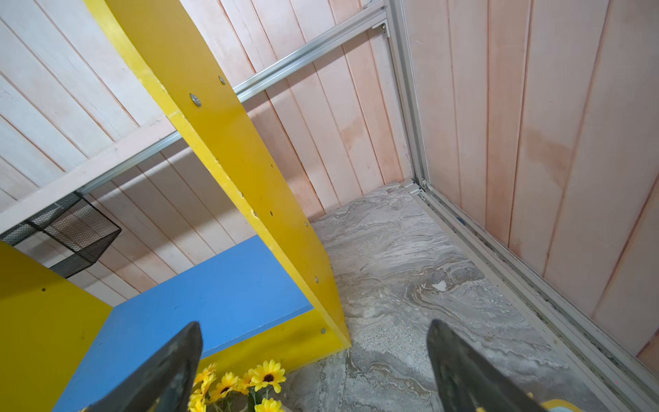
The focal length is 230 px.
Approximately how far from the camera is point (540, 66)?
25.4 cm

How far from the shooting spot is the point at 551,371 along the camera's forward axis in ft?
0.93

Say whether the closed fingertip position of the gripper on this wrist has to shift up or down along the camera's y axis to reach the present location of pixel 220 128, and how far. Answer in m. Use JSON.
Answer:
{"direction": "up", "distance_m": 0.123}

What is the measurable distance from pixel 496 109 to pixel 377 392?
0.42 meters

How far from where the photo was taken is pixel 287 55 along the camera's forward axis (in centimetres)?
46.6

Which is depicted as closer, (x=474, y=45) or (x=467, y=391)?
(x=467, y=391)

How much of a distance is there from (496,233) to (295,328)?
17.23 inches

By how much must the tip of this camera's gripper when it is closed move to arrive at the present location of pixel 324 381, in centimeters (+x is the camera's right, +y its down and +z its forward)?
(1.2, 22.2, 28.4)

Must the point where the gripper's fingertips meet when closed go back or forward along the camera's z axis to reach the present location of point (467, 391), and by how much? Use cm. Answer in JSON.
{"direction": "back", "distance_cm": 2.1}

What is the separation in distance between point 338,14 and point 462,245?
0.49 metres

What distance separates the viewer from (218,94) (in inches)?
10.80

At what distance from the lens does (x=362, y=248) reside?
1.771ft

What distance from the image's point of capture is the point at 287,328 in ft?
1.53

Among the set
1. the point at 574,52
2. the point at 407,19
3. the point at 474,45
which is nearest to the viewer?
the point at 574,52

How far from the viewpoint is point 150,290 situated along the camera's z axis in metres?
0.53

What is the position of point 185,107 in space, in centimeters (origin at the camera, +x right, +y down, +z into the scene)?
(-10.5, -7.2, 18.5)

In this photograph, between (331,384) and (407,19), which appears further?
(407,19)

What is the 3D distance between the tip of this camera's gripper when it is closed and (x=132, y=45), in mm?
199

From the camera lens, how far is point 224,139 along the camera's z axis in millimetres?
238

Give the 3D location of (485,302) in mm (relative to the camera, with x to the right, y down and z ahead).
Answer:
(266, 145, 360)

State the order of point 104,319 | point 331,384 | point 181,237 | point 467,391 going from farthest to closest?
point 181,237
point 104,319
point 331,384
point 467,391

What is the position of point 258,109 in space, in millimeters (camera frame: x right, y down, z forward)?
(-131, -200, 527)

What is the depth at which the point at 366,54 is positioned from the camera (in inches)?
19.46

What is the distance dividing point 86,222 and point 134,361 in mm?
428

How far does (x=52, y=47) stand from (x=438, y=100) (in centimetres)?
74.6

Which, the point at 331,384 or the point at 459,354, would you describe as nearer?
the point at 459,354

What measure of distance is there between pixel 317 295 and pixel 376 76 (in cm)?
45.3
